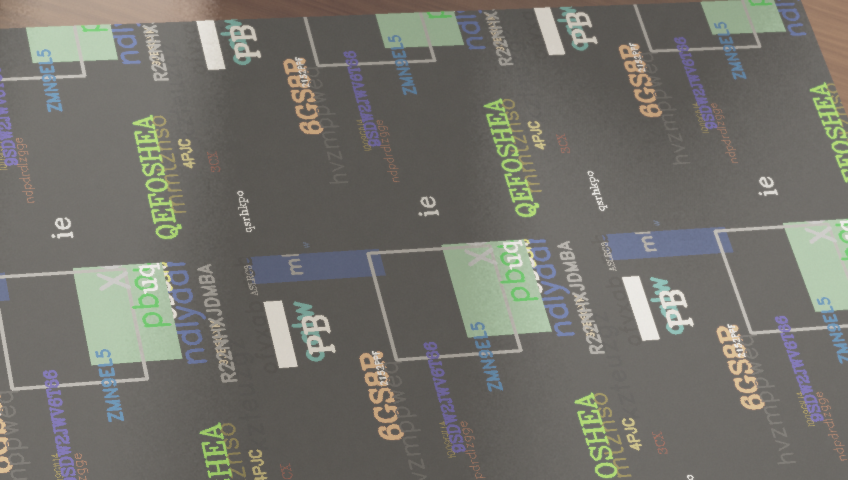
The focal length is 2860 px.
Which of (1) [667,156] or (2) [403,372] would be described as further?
(1) [667,156]

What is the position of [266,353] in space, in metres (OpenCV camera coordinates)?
(-0.038, 0.027, 0.684)

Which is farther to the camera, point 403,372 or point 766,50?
point 766,50

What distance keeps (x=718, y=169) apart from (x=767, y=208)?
17 mm

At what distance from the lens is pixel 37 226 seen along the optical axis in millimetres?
693

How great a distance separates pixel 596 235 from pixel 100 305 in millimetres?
130

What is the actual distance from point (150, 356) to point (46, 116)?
7.6cm

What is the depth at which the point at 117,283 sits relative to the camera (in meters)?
0.688

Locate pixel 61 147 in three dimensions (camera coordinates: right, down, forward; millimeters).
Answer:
(-90, -23, 710)

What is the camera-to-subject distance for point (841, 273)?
0.737 metres

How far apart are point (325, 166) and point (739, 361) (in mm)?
115

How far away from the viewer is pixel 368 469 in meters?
0.670

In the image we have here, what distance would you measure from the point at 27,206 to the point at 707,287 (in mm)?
172

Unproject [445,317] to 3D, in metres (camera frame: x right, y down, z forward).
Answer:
(0.005, 0.019, 0.702)

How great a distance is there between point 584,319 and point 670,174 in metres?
0.056

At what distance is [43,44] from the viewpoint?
72.9cm

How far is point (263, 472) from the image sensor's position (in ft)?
2.177

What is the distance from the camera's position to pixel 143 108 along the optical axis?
72.3 cm

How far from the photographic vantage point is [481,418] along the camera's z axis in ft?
2.249

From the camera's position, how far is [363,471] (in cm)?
66.9

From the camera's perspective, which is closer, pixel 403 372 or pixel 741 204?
pixel 403 372
